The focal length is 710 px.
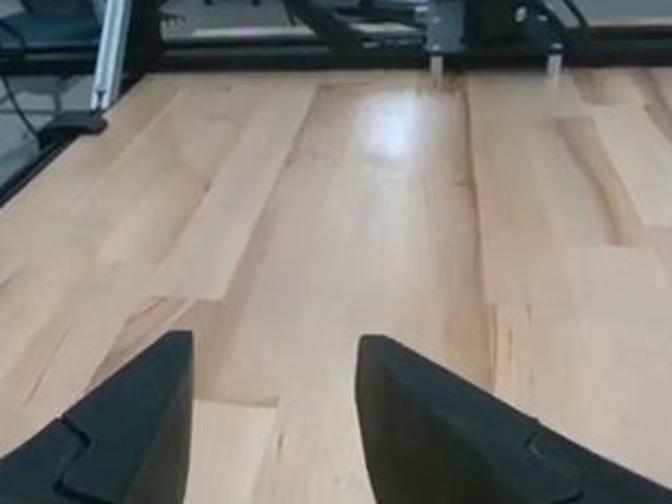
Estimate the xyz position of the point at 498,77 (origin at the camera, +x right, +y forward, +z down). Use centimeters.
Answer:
(15.0, 69.6, -16.5)

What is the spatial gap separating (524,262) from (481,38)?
37.8cm

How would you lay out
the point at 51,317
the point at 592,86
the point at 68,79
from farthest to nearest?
1. the point at 68,79
2. the point at 592,86
3. the point at 51,317

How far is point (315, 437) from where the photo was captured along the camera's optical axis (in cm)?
30.3

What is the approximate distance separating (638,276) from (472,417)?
0.358m

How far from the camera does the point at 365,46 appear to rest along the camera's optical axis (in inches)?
28.87

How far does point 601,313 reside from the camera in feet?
1.241

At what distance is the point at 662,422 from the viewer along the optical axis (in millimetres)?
314

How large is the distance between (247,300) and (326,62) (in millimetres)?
417

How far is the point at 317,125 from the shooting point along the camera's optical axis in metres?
0.608

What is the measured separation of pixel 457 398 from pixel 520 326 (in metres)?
0.295

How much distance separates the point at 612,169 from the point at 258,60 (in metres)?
0.378

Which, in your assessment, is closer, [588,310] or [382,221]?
[588,310]

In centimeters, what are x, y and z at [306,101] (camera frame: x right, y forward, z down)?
(-2.9, 65.7, -13.9)

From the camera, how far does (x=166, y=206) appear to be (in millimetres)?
486

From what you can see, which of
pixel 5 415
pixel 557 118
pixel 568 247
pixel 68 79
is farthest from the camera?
pixel 68 79

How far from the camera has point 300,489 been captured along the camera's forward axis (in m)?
0.279

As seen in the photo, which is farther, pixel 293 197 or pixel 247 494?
pixel 293 197

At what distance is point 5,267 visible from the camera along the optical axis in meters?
0.419

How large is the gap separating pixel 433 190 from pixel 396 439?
41.7cm

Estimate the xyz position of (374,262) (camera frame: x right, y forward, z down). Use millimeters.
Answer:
(20, 419, 6)

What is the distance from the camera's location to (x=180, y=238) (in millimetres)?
446
